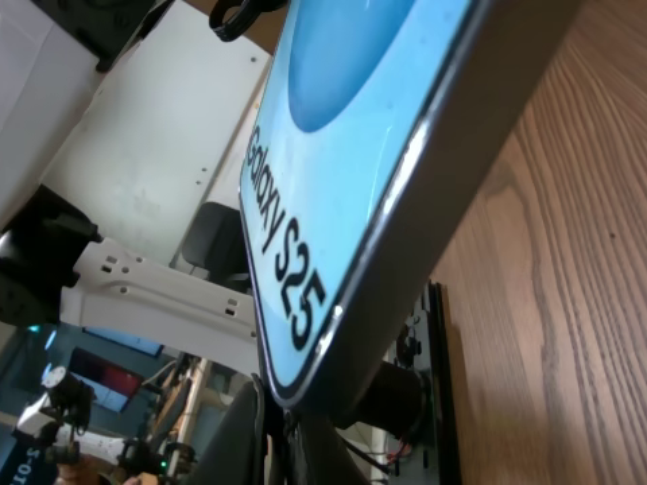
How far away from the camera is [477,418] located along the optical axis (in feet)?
1.284

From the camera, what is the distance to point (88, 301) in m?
0.321

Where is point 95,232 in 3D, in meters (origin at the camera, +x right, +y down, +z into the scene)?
(-0.186, -0.008, 0.337)

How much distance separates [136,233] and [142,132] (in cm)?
77.0

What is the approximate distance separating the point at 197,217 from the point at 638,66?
2.377 metres

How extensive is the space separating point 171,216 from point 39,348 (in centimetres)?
192.9

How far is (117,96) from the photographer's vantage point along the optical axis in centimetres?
247.9

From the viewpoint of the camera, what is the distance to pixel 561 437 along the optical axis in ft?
1.054

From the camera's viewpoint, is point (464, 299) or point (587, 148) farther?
point (464, 299)

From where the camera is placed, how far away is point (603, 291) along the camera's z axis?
1.113 feet

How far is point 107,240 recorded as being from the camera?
13.34 inches

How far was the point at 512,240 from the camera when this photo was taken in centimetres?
44.4

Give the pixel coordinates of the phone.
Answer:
(351,148)

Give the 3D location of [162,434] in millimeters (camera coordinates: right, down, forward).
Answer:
(-555, 661, 1450)

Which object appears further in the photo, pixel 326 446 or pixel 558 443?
pixel 558 443

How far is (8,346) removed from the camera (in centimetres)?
343.9

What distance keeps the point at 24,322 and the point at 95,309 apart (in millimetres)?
53

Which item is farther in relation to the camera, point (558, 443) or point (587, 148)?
point (587, 148)
